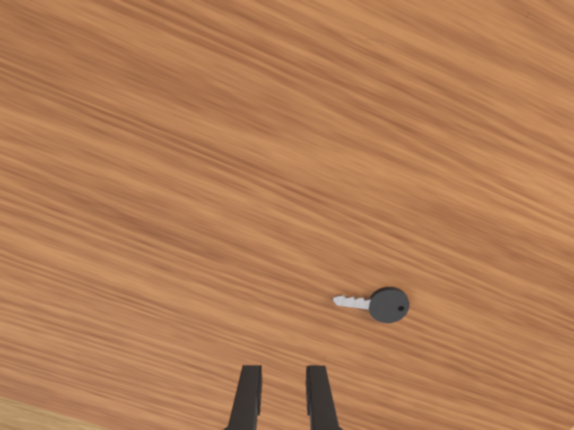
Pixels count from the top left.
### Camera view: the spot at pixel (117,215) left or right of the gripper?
left

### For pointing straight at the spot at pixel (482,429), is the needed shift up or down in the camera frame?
down

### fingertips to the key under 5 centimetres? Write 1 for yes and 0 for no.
0

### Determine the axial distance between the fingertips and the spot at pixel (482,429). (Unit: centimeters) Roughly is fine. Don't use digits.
seven centimetres

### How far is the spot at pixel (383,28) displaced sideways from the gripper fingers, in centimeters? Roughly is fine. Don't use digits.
right five centimetres

